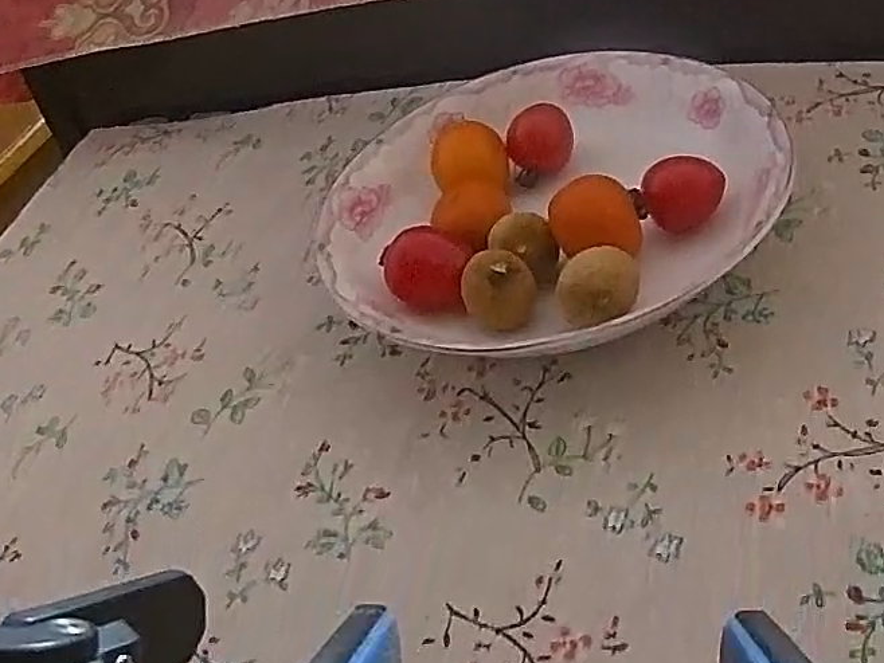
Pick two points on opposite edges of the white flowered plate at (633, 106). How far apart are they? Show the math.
Actual span: about 17.8 cm
Opposite edges: (320, 273), (789, 140)
Apparent span = sqrt((789 - 320)^2 + (273 - 140)^2) = 487 px
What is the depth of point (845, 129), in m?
0.400
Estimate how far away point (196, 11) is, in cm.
49.7
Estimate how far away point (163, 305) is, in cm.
42.3
